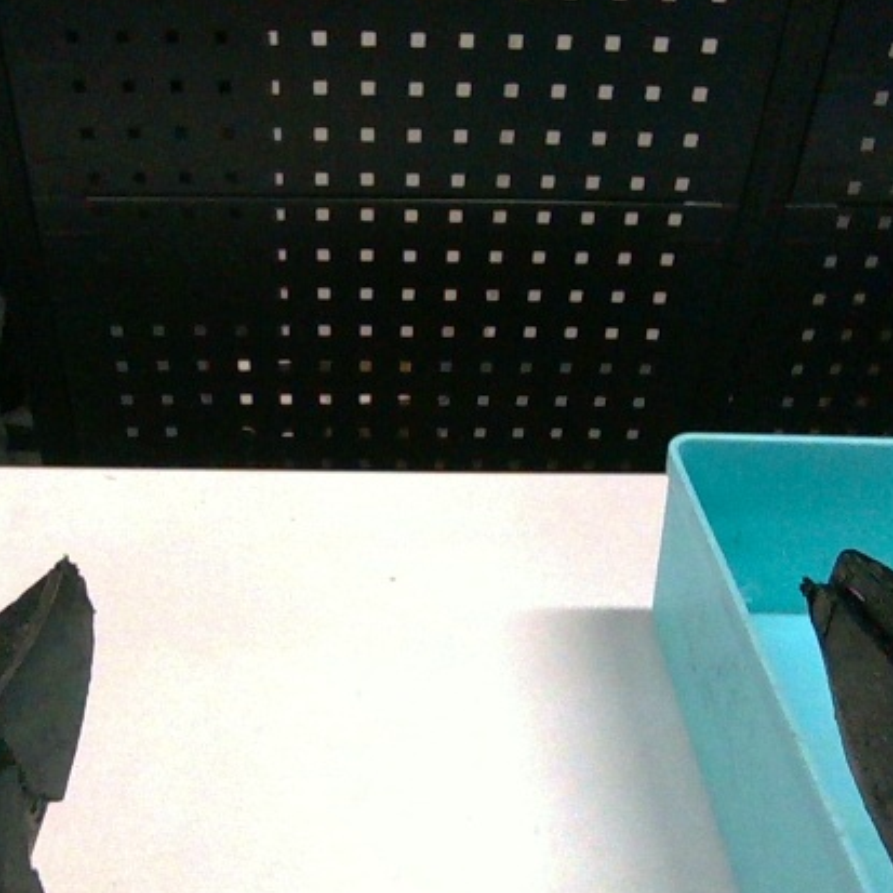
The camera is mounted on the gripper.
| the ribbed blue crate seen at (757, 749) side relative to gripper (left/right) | right |
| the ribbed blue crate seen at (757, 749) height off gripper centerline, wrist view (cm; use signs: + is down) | 18.0 |
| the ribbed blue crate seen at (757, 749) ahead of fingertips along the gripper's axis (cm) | 11.6 |
